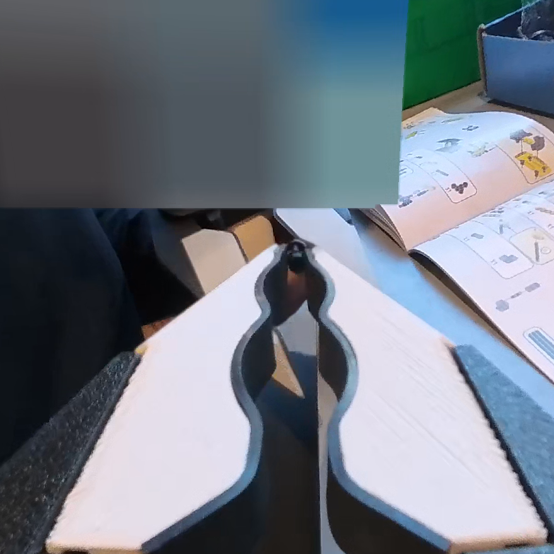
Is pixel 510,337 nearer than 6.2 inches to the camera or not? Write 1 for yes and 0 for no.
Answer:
0
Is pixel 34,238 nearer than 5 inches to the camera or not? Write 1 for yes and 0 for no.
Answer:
0
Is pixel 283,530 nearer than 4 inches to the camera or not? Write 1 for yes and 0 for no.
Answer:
0
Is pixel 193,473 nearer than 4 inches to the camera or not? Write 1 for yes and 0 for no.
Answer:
1
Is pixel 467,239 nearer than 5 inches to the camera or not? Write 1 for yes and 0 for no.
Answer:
0
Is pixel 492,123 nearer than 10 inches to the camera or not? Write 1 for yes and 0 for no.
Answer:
0
